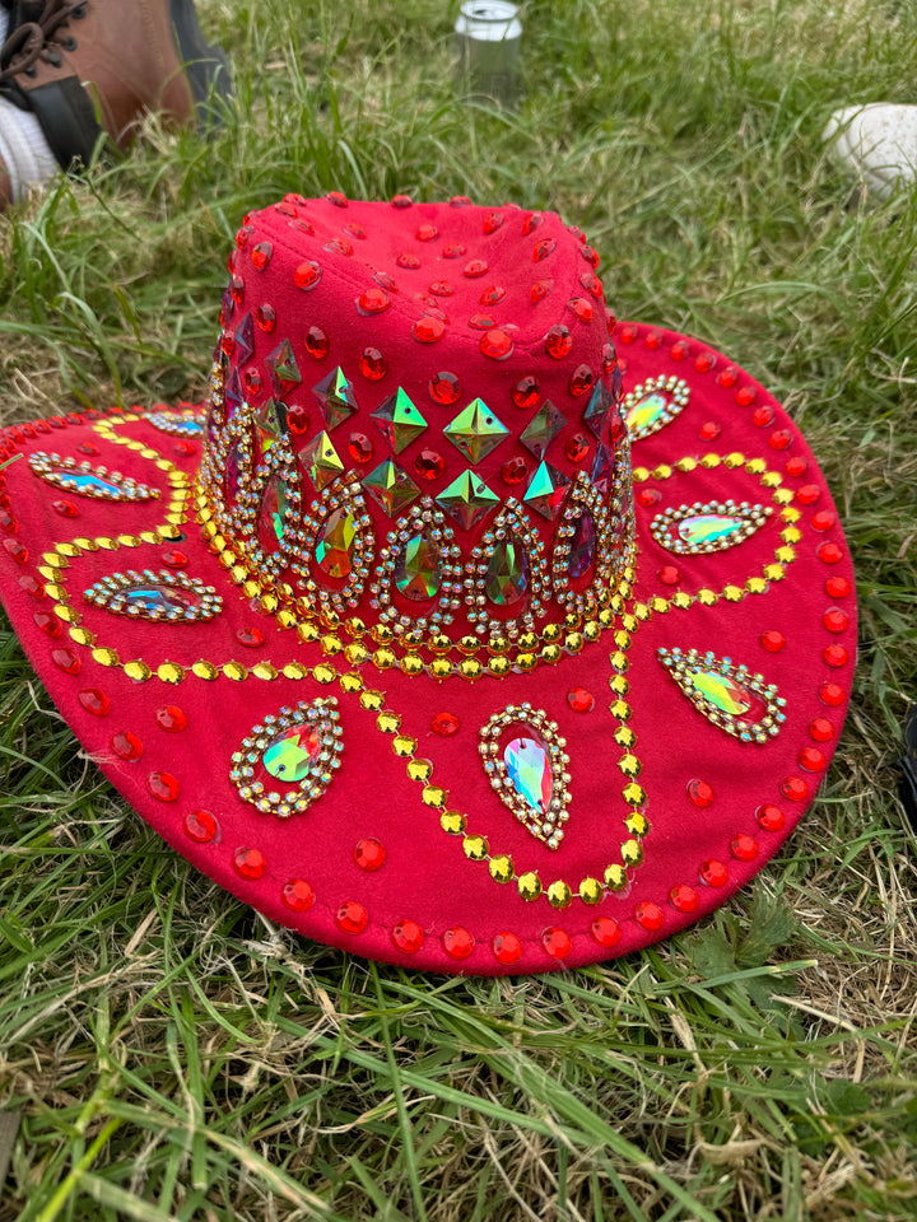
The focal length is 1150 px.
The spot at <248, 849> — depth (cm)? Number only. 38.2
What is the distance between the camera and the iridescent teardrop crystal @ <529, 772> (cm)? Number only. 41.7
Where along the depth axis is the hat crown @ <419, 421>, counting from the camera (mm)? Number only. 395
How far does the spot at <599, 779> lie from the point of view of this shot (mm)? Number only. 422
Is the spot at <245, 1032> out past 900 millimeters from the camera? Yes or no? No.
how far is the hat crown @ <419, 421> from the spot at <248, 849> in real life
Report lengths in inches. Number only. 6.1
